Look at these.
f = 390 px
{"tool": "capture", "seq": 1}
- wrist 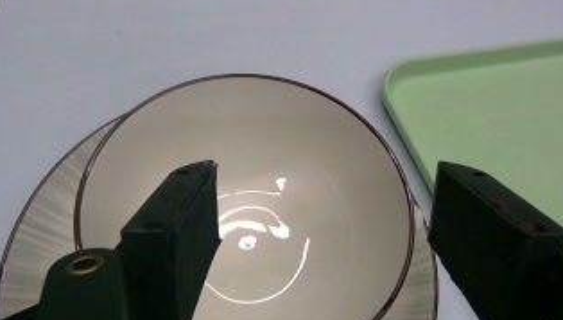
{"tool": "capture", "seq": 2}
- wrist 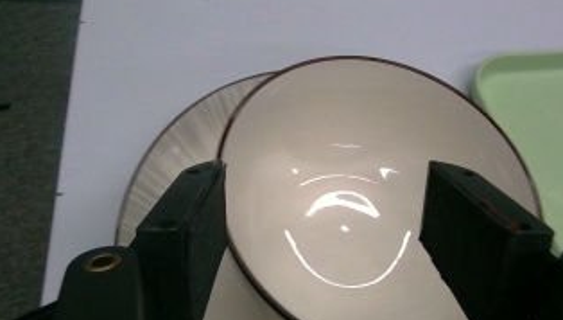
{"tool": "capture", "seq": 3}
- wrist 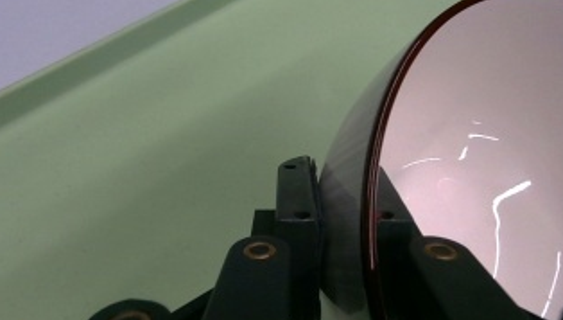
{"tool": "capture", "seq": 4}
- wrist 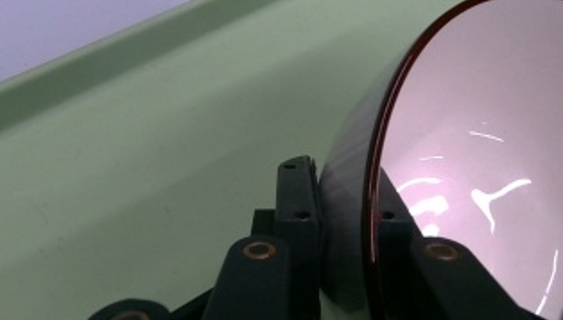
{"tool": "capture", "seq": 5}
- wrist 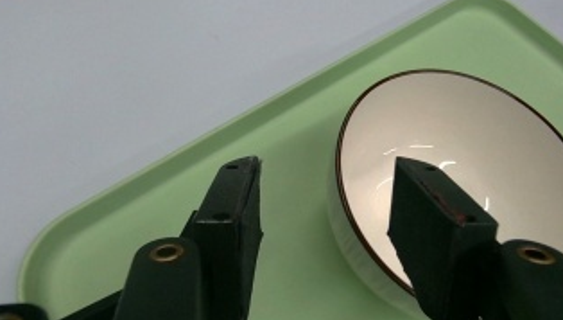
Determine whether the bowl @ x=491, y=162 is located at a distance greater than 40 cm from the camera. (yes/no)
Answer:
no
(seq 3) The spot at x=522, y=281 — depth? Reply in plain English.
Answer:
15.8 cm, roughly.
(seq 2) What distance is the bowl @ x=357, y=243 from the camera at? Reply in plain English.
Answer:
Looks like 18.7 cm.
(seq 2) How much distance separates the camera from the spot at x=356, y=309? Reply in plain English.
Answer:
16.7 cm from the camera.
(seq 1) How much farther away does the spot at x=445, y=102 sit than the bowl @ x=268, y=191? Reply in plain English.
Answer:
Around 6.2 cm deeper.
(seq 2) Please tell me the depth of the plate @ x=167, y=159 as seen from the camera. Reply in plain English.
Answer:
Roughly 18.2 cm from the viewpoint.
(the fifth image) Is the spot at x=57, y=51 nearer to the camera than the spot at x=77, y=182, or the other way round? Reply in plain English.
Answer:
Looks like the spot at x=77, y=182.
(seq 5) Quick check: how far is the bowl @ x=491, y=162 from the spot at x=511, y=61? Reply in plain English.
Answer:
They're about 14.0 cm apart.
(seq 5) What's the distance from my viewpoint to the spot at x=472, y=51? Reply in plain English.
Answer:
I'd estimate 29.5 cm.
